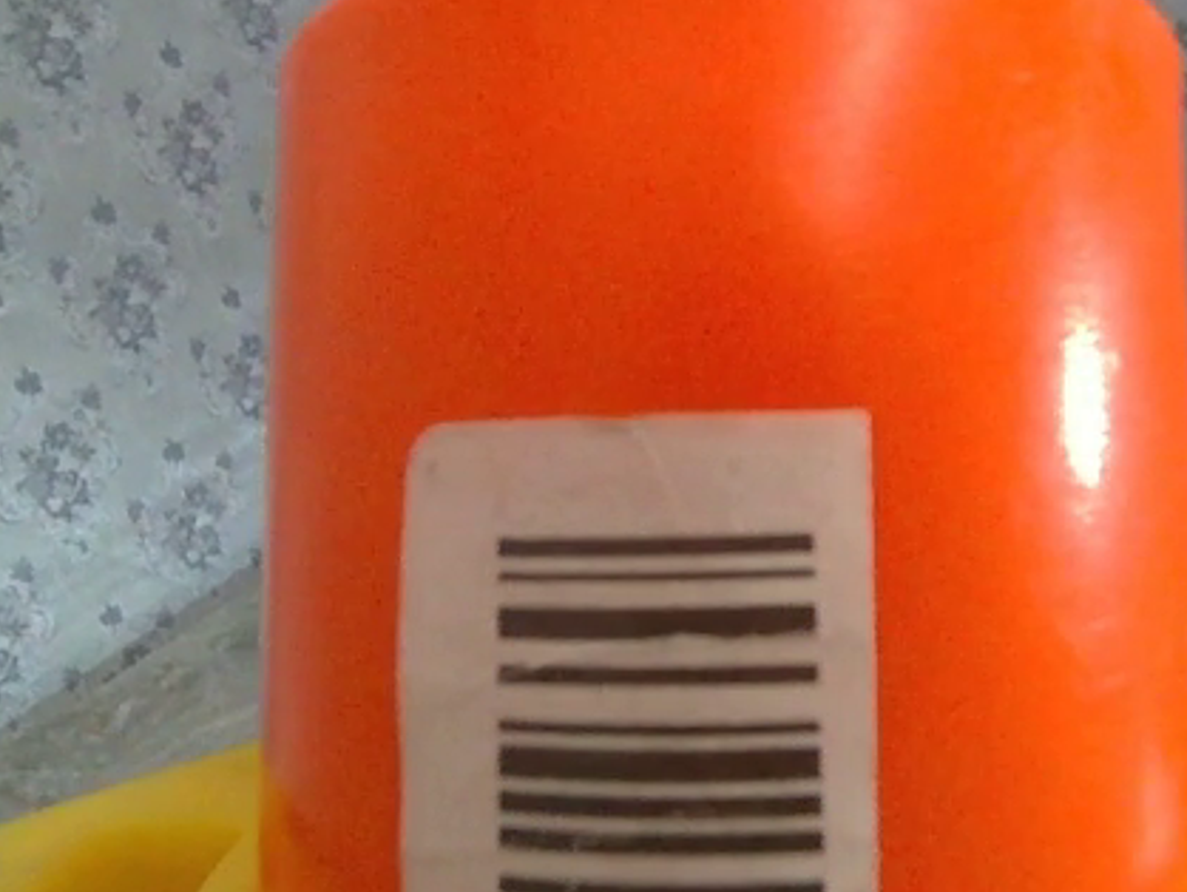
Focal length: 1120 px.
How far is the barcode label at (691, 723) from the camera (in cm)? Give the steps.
Real span: about 2.1 cm
Opposite edges: (402, 727), (873, 722)
Span in pixels = sqrt((873 - 402)^2 + (727 - 722)^2) = 471 px
Depth = focal length * real span / span in pixels = 1120 * 2.1 / 471 = 5.0 cm
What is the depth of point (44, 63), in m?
0.503
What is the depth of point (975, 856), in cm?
4.9
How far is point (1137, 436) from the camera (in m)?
0.056
